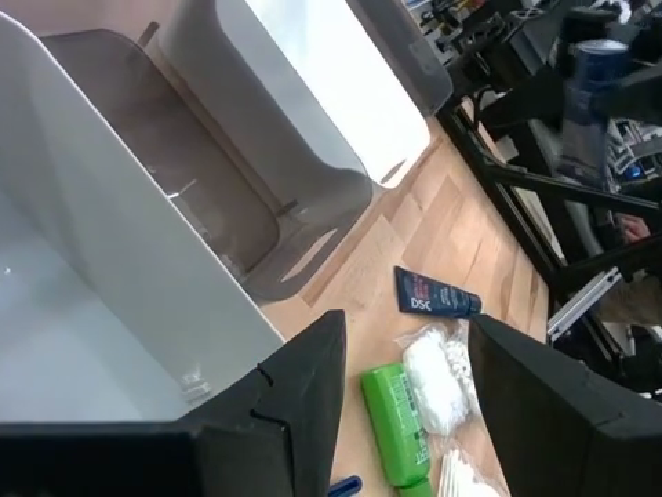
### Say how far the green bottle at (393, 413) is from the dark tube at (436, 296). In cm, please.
Close to 15 centimeters.

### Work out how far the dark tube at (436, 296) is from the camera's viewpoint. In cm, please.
Approximately 43 centimeters.

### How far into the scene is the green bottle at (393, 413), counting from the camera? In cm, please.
Approximately 31 centimeters.

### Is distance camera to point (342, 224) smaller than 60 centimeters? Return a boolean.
true

